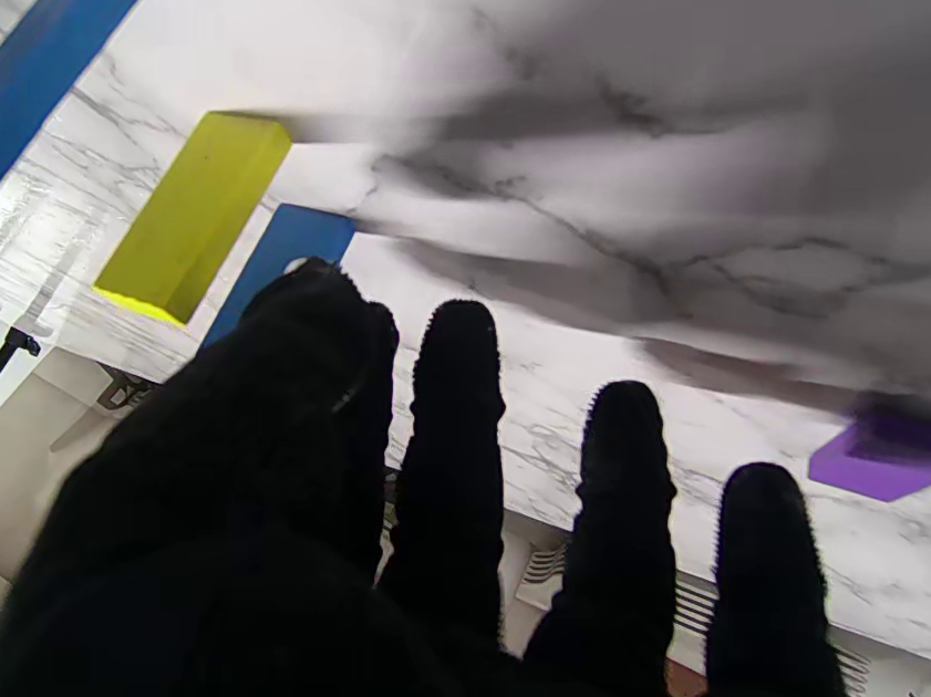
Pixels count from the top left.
Estimate the actual length of the yellow domino at [171, 253]. Measure in metres.

0.044

Report the point-to-point distance between the yellow domino at [171, 253] and the small purple block at [899, 453]. Measure in metres.

0.154

From the camera, how far is the small purple block at [899, 453] in metres?

0.127

